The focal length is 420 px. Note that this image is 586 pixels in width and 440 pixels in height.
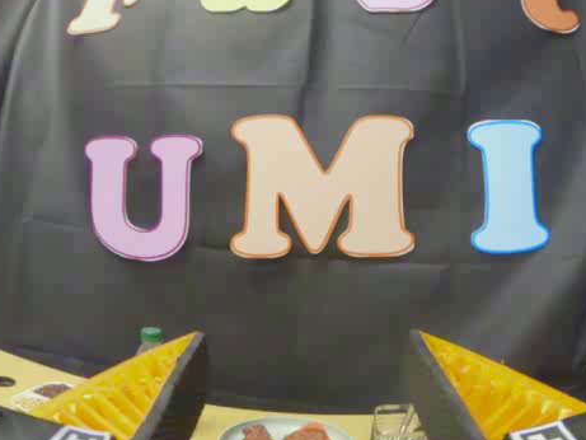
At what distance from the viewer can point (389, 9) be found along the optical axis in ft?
2.643

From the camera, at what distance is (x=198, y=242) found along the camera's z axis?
841 mm

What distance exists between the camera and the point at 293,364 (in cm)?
81.6

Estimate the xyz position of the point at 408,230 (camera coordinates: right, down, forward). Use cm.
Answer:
(22.5, 2.7, 79.4)

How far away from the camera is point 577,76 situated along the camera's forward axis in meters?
0.744

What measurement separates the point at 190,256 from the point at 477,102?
2.306ft

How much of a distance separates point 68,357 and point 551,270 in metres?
1.110

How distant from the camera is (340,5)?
0.821 metres

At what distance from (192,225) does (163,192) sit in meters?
0.105

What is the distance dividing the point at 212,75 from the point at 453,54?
1.746 feet

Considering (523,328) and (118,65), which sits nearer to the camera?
(523,328)

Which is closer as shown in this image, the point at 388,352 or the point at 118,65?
the point at 388,352

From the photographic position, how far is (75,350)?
2.820 ft

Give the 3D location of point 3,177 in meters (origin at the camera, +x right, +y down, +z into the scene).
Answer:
(-0.754, -0.101, 0.887)

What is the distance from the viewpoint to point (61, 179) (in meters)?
0.888

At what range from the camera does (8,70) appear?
924 millimetres

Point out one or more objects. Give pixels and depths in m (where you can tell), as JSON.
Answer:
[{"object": "green bottle cap", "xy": [149, 335], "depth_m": 0.579}, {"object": "small dish", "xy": [42, 396]}]
